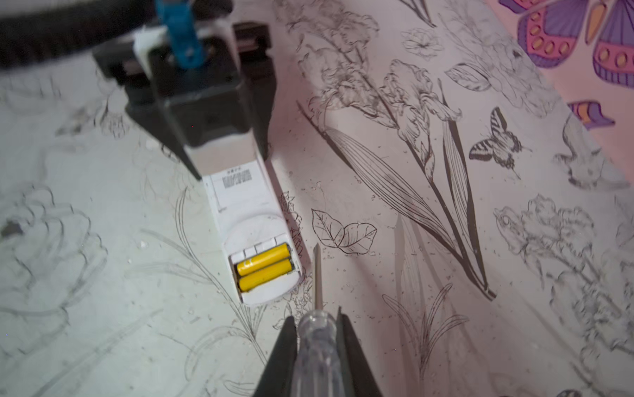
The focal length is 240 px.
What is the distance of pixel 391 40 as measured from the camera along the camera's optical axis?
32.0cm

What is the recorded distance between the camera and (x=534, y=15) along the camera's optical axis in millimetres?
368

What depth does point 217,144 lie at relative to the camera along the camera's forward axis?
4.10 inches

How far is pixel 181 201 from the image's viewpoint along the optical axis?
0.21 meters

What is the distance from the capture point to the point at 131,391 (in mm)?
167

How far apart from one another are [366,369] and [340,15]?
37.3 cm

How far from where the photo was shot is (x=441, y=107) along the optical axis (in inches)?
11.79

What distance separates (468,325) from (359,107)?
0.23m

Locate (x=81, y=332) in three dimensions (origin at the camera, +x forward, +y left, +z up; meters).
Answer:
(0.172, 0.170, -0.090)

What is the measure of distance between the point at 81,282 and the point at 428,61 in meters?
0.43

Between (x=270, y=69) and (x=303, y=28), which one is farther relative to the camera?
(x=303, y=28)

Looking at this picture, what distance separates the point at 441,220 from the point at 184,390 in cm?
26.2

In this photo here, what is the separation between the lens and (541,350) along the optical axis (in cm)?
22.8

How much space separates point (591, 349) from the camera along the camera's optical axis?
23.7 cm

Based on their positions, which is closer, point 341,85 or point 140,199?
point 140,199

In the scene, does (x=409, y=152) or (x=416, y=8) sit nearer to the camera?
(x=409, y=152)

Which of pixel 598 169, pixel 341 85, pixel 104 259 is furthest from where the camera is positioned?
pixel 598 169

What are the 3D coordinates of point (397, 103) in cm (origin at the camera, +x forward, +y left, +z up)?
(28.9, -9.8, 10.8)

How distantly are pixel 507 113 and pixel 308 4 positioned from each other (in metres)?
0.30

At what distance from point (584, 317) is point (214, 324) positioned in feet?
1.17

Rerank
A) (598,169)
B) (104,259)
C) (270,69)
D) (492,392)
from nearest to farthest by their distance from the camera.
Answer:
(270,69), (104,259), (492,392), (598,169)

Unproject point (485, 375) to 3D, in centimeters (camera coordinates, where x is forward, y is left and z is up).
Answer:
(21.3, -14.7, -14.5)

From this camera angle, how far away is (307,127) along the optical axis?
25.6 cm
